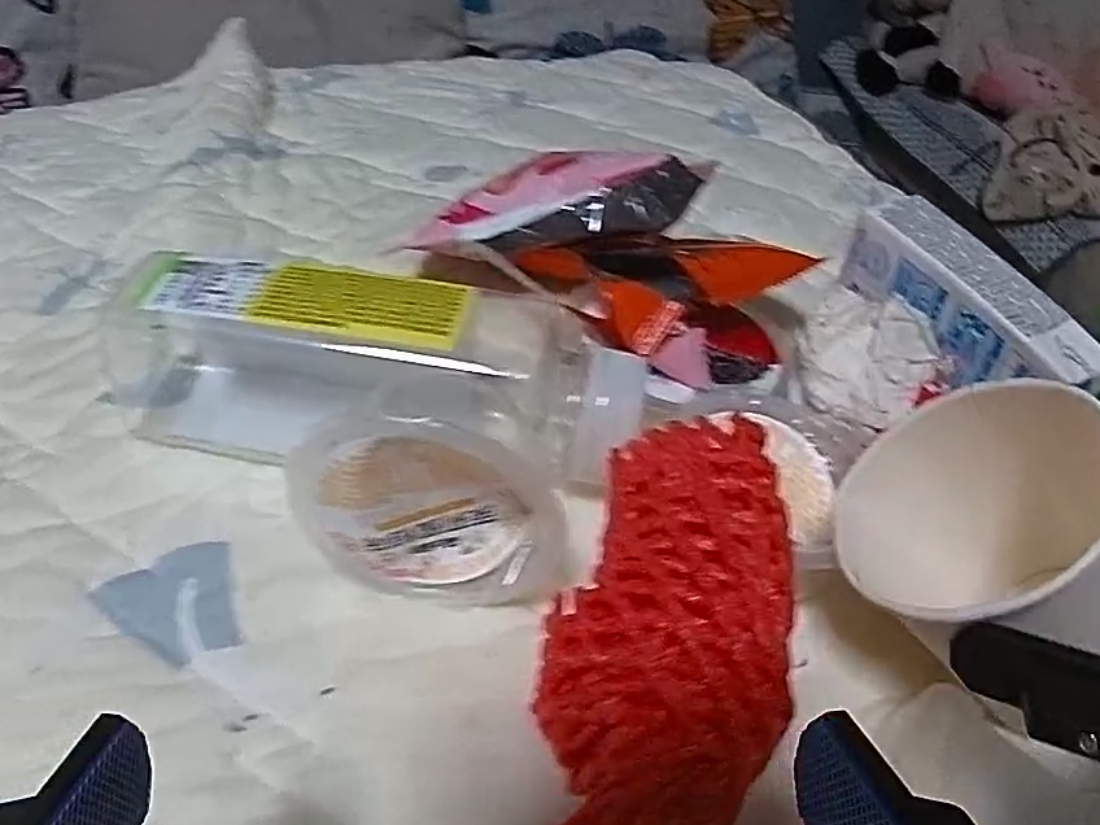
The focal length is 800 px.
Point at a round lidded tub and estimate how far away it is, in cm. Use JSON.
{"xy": [430, 510], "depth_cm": 19.4}
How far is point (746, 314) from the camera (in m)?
0.31
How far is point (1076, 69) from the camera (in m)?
0.87
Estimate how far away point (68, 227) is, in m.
0.36
